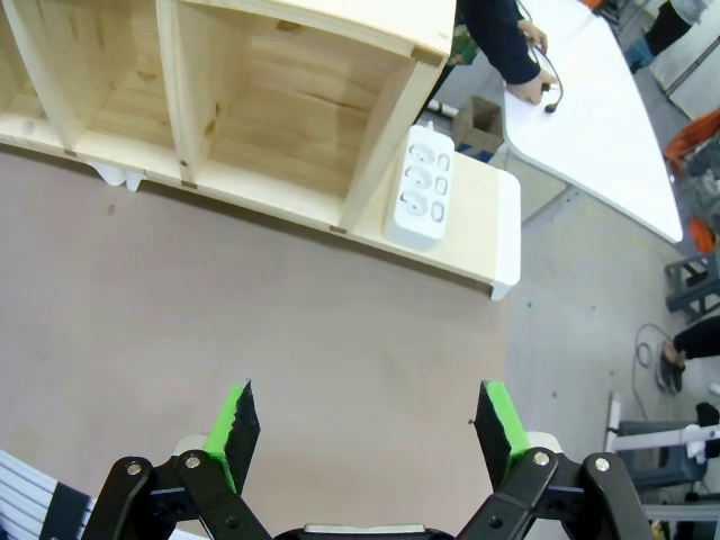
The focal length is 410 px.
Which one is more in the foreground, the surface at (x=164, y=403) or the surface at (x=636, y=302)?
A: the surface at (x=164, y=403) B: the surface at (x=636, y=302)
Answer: A
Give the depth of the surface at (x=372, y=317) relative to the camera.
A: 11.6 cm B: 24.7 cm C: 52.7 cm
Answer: C
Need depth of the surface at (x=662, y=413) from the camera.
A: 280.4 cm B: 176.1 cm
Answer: B
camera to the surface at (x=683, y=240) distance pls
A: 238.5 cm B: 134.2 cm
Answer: A
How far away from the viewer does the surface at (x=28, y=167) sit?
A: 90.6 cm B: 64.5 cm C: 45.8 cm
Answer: C
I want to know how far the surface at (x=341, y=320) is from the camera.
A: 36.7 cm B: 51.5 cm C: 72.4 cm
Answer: B
